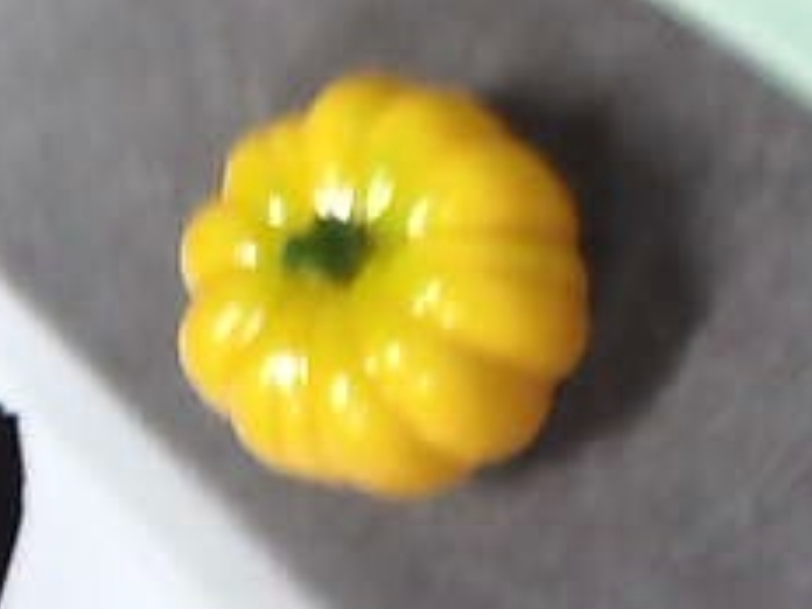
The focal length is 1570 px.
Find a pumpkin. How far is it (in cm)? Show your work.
Position in the image: (379, 281)
Endpoints: (281, 469), (491, 113)
Size in the image = √((491 − 281)² + (469 − 113)²) = 413 px
True size ≈ 7.8 cm
Distance from the camera = focal length × true size / size in the image = 1570 × 7.8 / 413 = 29.7 cm
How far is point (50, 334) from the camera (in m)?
0.380
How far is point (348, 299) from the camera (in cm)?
29.4
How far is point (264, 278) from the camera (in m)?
0.300
